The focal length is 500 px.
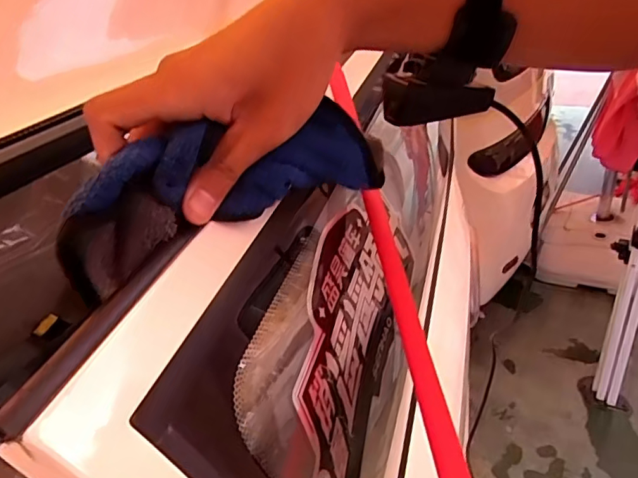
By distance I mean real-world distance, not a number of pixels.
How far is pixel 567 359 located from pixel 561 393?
0.145 meters

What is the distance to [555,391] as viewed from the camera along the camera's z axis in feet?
6.955

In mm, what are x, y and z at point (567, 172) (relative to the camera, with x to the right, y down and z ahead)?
(1254, -334, 2547)

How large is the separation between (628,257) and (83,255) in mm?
1718

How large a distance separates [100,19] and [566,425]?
196.9cm

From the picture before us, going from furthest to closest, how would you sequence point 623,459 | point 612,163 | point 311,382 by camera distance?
point 612,163 → point 623,459 → point 311,382

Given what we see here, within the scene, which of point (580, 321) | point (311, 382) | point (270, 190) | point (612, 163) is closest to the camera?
point (270, 190)

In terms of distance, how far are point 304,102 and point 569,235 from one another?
2.715m

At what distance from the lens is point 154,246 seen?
0.231 m

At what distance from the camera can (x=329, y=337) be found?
0.317 meters

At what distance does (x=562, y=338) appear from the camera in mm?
2203

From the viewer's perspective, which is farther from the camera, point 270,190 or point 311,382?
point 311,382

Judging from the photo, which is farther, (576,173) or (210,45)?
(576,173)

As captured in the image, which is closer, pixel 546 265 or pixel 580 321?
pixel 580 321

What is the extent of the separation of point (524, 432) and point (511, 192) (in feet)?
2.865

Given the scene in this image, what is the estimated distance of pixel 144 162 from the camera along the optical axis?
0.222 m

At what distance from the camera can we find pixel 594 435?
176.7cm

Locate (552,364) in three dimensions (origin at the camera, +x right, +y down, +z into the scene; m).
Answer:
(0.997, 0.537, 2.158)

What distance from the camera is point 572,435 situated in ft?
5.869

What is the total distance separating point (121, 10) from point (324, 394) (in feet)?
1.671

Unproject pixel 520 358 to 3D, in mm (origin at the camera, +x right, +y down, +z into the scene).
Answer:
(867, 513, 2171)

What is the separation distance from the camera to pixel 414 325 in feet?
1.109

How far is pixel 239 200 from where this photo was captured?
25.6 cm
